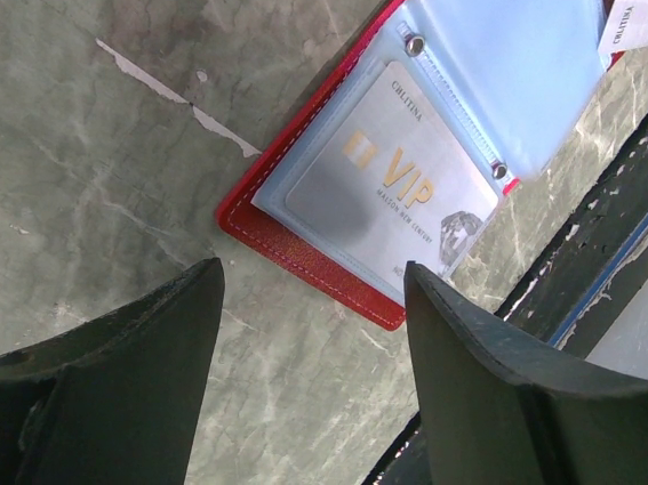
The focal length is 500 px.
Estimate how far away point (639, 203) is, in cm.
28.2
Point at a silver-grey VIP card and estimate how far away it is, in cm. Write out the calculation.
Position in the image: (392, 196)
Opposite edges: (350, 257), (448, 131)
Span in the image = sqrt((448 - 350)^2 + (257 - 131)^2) = 160 px
Actual span ≈ 5.4 cm
Distance = focal length * actual span / span in the image = 500 * 5.4 / 160 = 16.9 cm
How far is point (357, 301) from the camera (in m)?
0.189
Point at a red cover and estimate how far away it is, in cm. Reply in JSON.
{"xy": [244, 221], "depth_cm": 14.8}
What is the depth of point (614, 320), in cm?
33.0
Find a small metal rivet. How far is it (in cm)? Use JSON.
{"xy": [416, 40], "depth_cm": 14.9}
